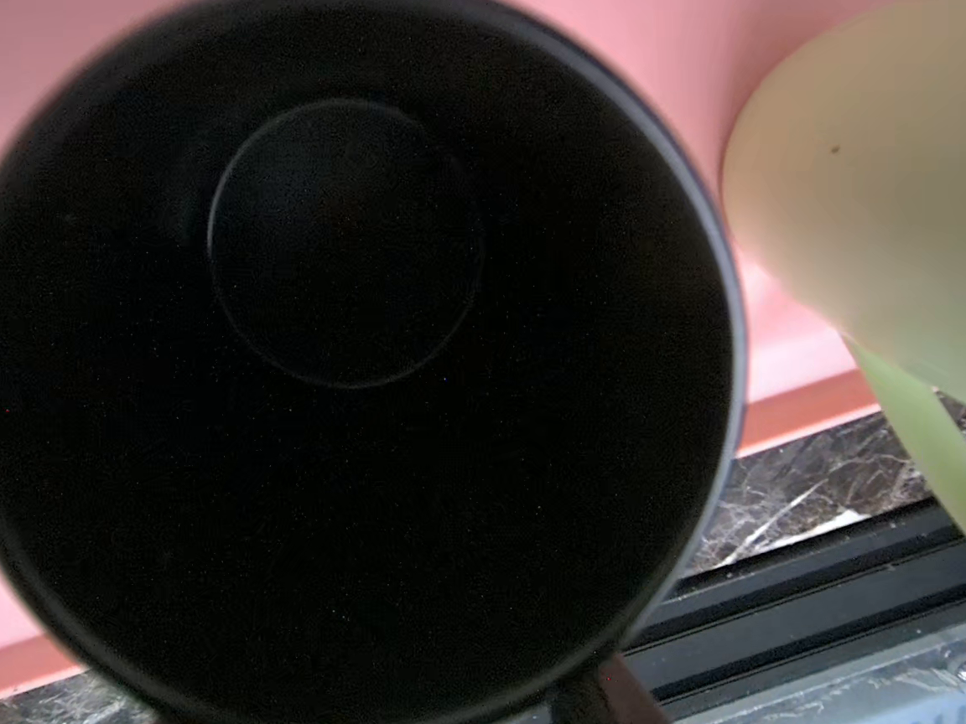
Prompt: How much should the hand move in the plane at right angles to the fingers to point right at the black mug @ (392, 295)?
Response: Left: 0 inches, up: 1 inch.

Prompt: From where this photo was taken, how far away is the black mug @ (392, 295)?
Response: 6 inches.

